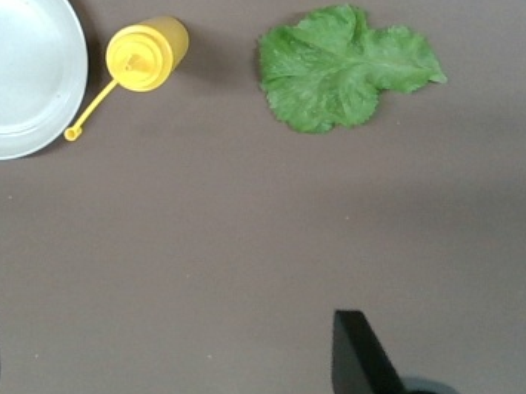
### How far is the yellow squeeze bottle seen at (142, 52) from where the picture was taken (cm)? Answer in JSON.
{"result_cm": 39.5}

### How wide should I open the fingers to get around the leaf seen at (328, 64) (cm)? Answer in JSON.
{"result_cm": 14.7}

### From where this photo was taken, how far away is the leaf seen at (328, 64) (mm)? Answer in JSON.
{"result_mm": 525}

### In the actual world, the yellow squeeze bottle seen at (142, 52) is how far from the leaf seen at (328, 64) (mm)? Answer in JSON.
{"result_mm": 202}

